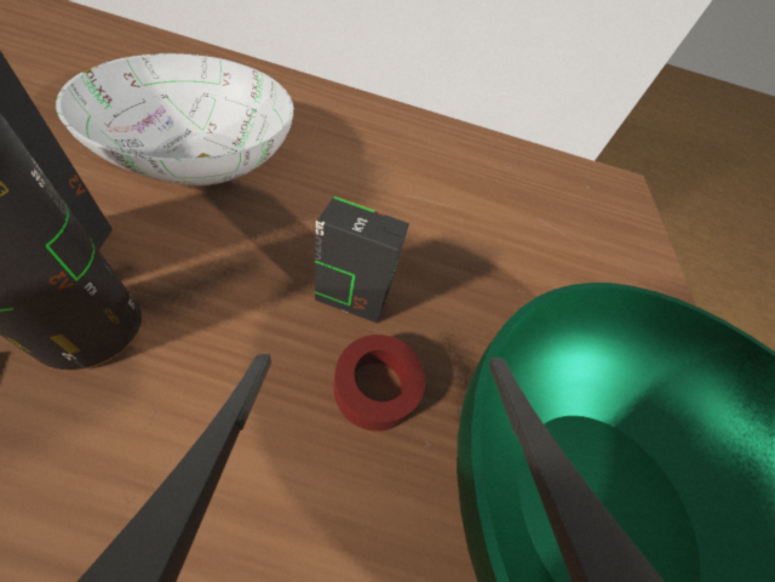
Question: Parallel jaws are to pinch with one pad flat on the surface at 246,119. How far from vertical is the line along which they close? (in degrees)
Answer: 42 deg

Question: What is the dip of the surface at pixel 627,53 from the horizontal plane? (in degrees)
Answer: 90 deg

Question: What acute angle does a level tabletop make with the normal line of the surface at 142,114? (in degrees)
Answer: 46 deg

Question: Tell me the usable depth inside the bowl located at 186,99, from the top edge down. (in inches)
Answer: 2.0 inches

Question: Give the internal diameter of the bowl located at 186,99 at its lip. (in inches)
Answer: 6.3 inches

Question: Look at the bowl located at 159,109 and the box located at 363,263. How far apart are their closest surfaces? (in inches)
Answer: 3.7 inches

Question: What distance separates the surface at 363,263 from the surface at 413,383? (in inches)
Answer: 3.0 inches

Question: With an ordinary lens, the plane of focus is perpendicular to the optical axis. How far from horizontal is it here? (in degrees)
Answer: 38 deg

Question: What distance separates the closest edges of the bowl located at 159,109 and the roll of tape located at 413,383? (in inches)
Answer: 6.3 inches

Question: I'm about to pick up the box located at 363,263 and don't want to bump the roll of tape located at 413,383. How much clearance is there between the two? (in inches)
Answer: 0.8 inches

